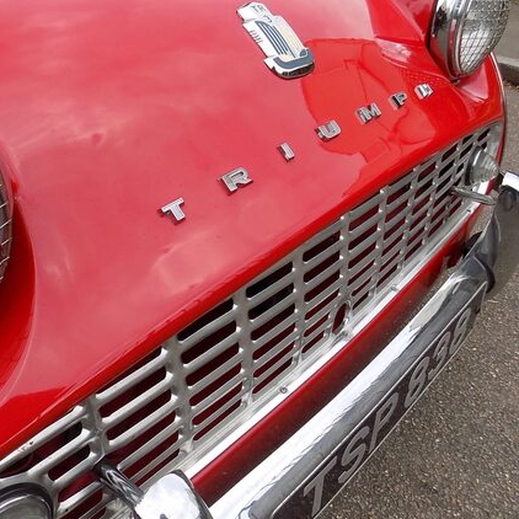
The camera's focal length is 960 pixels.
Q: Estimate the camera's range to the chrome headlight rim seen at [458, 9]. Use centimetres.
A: 133 centimetres.
